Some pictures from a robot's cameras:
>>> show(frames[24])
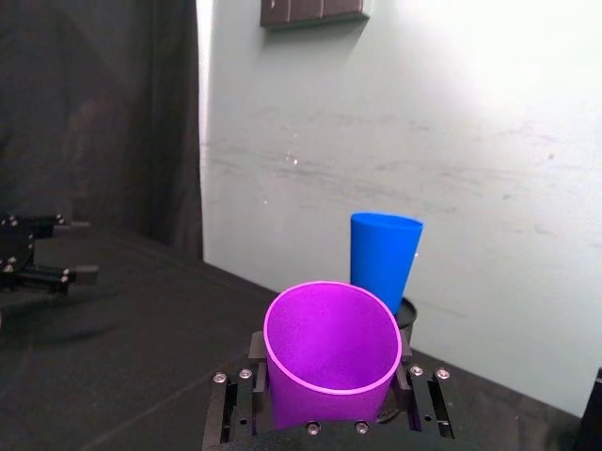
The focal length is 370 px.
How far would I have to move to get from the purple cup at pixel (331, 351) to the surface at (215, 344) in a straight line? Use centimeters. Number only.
28.5

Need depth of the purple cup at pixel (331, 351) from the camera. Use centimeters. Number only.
17.0

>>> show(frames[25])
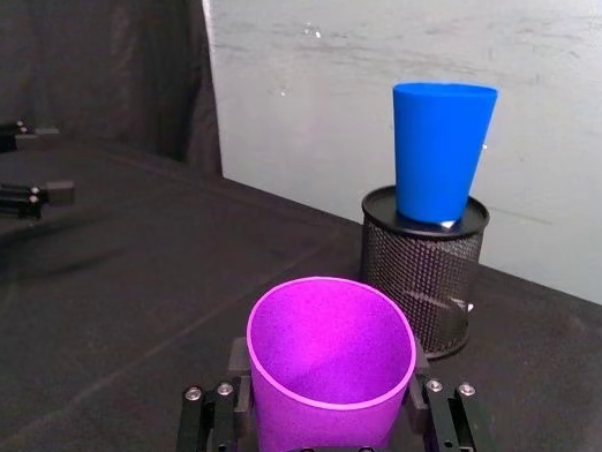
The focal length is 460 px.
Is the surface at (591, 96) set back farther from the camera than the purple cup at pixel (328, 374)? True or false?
True

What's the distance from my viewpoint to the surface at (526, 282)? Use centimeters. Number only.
40.8

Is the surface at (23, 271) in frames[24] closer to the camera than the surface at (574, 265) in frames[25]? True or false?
True

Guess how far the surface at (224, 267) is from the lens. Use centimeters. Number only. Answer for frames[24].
109.4

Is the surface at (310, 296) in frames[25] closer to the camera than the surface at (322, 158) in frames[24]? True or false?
True

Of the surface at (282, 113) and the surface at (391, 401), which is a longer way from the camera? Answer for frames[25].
surface at (282, 113)

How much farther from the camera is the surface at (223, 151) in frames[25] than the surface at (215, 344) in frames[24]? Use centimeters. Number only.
66.5

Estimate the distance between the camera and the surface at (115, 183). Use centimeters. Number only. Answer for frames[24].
86.2

